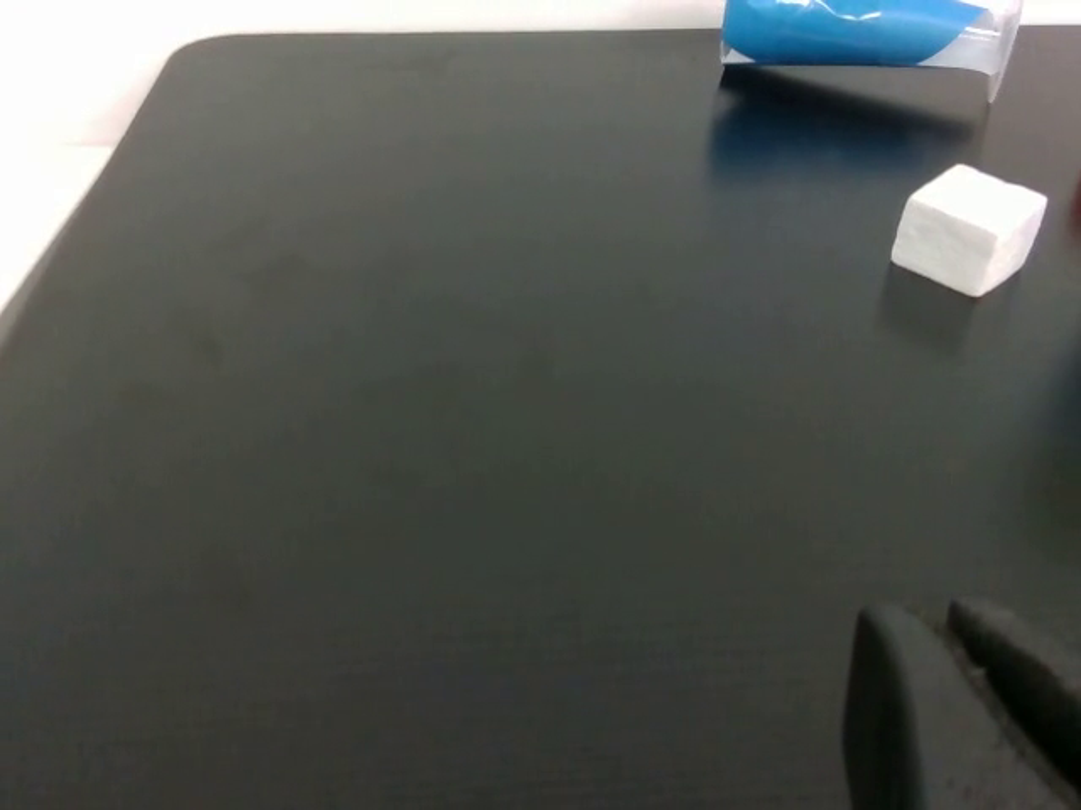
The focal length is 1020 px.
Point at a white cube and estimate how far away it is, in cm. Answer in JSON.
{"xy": [966, 228], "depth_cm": 35.8}
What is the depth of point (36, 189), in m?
0.524
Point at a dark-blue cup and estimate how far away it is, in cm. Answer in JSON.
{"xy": [853, 27], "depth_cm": 49.5}
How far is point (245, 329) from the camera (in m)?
0.346
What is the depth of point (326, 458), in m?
0.295
